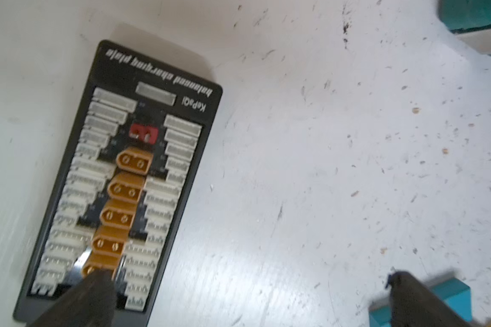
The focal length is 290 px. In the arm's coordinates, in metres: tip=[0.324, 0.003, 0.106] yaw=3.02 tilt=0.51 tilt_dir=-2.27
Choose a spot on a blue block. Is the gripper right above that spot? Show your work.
Blue block: at (451, 291)
Spot straight below the gripper: (208, 199)
Offset right in the image ≈ 0.201 m
Offset up in the image ≈ -0.087 m
Image right, in the arm's axes = (cos(yaw), sin(yaw)) = (cos(3.02), sin(3.02)) = (-0.993, 0.121)
Image up, in the arm's axes = (-sin(yaw), cos(yaw)) = (-0.121, -0.993)
Move = offset right × image right + offset up × image up = 0.201 × (-0.993, 0.121) + (-0.087) × (-0.121, -0.993) = (-0.189, 0.111) m
New position = tip + move = (0.324, 0.003) + (-0.189, 0.111) = (0.135, 0.114) m
Length of the move = √((-0.189)² + 0.111²) = 0.219 m
Lined up (within 0.02 m)? 0.219 ≥ 0.02, so no
